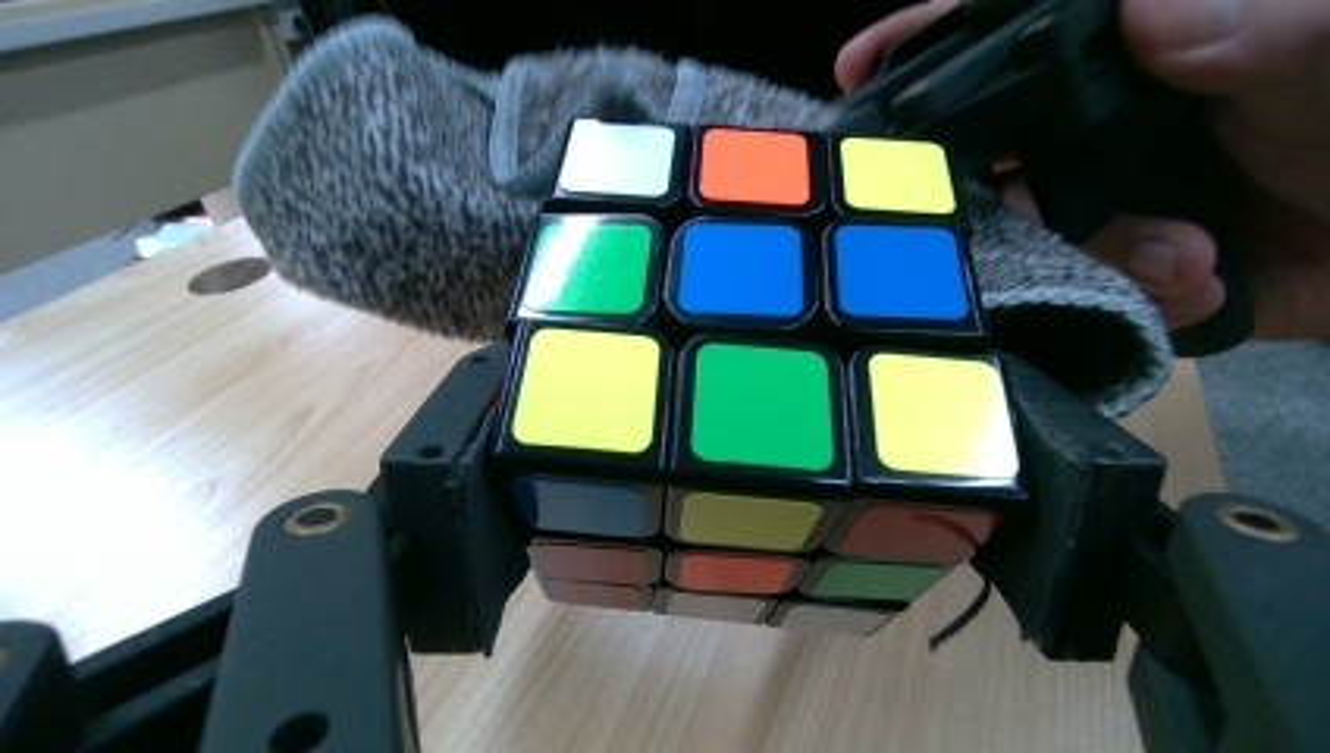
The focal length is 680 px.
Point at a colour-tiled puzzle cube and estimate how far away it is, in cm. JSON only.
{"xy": [760, 456], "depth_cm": 7.6}
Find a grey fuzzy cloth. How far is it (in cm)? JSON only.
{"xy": [399, 161], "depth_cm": 12.7}
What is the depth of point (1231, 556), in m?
0.060
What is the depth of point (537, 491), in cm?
7.9
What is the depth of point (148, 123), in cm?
141.2
